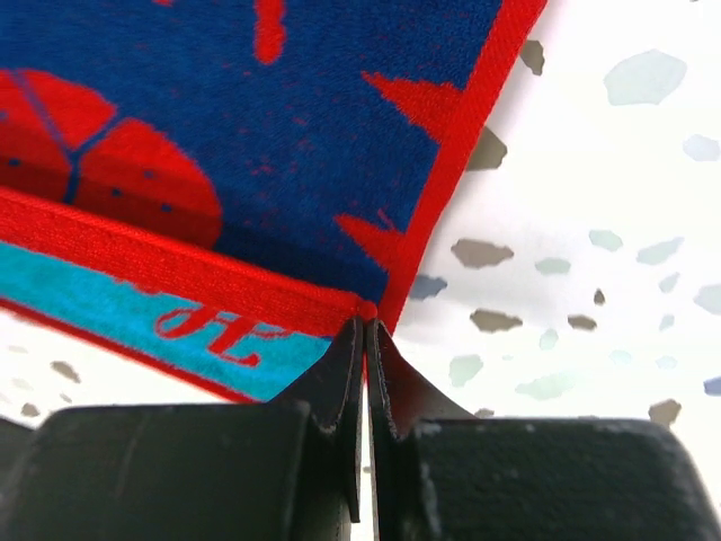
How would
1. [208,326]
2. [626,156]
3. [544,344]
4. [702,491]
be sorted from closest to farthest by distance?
1. [702,491]
2. [626,156]
3. [544,344]
4. [208,326]

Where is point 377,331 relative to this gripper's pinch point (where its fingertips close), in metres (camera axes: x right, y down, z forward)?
(0.004, -0.002, -0.021)

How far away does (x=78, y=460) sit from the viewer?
31mm

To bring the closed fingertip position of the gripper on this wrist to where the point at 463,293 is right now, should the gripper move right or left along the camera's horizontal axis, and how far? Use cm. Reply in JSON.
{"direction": "right", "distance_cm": 3.7}

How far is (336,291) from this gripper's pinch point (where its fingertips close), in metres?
0.018

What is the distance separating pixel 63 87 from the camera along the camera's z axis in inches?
6.00

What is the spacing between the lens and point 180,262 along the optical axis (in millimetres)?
163

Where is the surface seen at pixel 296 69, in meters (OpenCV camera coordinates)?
(-0.022, -0.063, 0.133)

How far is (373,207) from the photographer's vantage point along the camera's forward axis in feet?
0.494

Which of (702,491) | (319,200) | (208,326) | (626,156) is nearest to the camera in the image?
(702,491)

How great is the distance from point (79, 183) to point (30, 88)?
35 millimetres

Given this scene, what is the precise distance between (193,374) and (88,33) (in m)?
0.150

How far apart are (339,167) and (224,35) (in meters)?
0.052

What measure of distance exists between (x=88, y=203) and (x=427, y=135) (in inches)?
5.35

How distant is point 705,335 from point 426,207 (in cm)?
11.1

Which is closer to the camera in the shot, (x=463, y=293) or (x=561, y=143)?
(x=561, y=143)

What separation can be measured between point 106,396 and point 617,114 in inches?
11.44

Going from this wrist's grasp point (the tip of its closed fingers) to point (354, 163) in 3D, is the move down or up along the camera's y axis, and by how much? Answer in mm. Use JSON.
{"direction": "up", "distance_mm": 55}

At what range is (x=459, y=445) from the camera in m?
0.032

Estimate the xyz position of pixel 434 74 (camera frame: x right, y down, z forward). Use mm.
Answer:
(19, -58, 127)

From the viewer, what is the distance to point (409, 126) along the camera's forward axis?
0.135 metres

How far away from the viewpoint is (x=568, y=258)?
15.2 centimetres

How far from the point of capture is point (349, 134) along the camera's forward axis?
14.0 centimetres

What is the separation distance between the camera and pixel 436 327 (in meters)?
0.180

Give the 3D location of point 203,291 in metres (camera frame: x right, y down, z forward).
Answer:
(-0.064, 0.005, 0.170)

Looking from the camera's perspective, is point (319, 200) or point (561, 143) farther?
point (319, 200)
